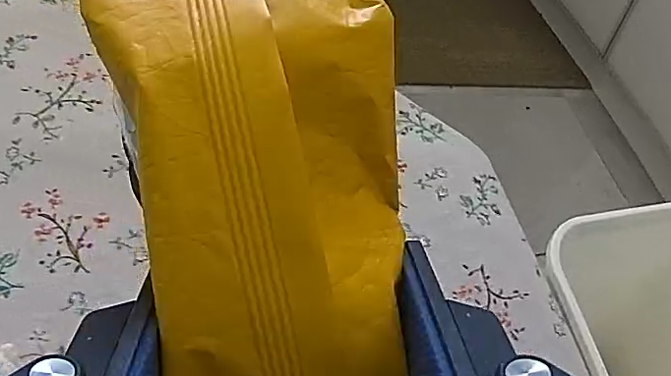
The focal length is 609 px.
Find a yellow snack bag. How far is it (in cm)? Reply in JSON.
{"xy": [265, 178], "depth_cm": 9.6}
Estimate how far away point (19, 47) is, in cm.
42.0
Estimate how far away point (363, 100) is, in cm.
10.5
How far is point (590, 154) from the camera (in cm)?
86.1
